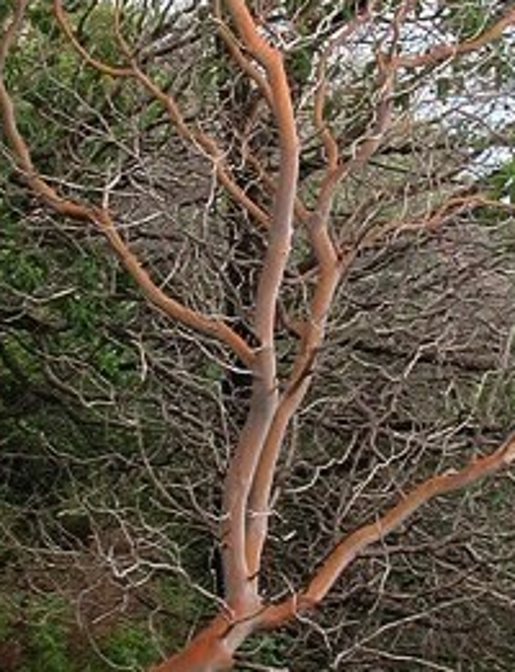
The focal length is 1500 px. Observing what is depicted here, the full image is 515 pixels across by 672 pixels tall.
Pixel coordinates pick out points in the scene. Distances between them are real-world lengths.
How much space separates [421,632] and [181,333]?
2.20m

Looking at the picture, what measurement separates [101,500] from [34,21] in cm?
242

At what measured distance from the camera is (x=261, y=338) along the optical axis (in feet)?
17.0

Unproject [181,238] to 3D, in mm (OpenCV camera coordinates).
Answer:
(-306, -396, 6051)

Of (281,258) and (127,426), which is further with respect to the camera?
(127,426)

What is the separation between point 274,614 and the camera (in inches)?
205

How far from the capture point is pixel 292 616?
5202 millimetres

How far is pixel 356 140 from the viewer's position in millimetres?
5919

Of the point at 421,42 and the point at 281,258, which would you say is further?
the point at 421,42

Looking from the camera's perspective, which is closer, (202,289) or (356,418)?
(202,289)

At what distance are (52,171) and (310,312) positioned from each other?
5.87 ft

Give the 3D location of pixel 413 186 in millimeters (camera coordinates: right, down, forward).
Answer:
(658, -631, 6289)

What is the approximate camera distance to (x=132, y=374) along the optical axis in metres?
6.73

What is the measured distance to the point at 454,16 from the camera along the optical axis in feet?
19.7

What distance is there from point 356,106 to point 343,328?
0.92m

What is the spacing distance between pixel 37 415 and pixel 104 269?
4.52 feet

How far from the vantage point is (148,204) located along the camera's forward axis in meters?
6.37

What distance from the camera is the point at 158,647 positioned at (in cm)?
672

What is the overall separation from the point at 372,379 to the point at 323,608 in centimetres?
115

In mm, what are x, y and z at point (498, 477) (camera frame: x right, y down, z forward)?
(1128, 663, 6993)

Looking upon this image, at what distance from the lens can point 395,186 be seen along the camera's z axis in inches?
243
